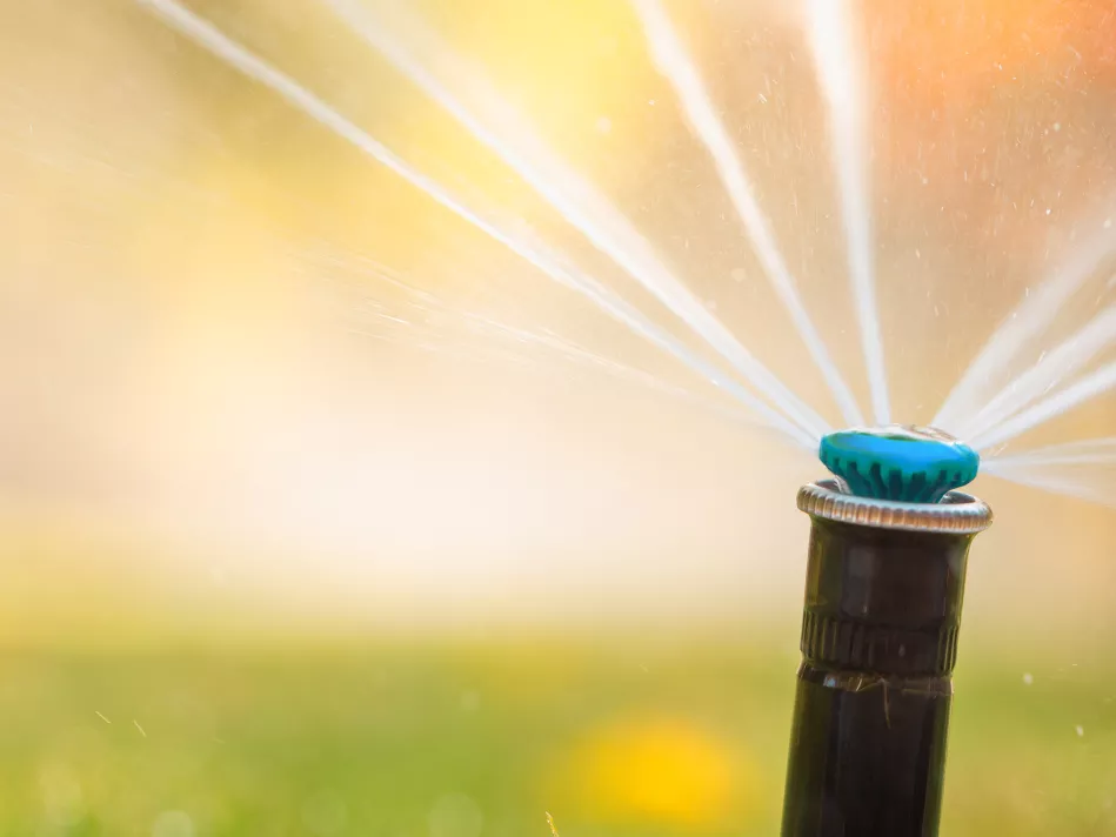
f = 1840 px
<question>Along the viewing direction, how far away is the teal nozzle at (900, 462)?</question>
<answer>21.8 centimeters.</answer>
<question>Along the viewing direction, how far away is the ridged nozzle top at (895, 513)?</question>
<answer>21.5 centimeters.</answer>
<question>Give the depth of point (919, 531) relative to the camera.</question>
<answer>21.7 centimeters.</answer>
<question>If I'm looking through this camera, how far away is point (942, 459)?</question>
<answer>21.9 centimeters.</answer>
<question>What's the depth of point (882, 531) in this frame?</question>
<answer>21.7 centimeters.</answer>
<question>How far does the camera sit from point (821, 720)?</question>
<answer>22.1 centimeters.</answer>
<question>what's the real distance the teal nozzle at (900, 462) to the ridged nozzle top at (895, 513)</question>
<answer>0.7 centimeters.</answer>
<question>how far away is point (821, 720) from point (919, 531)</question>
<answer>2.6 centimeters.</answer>
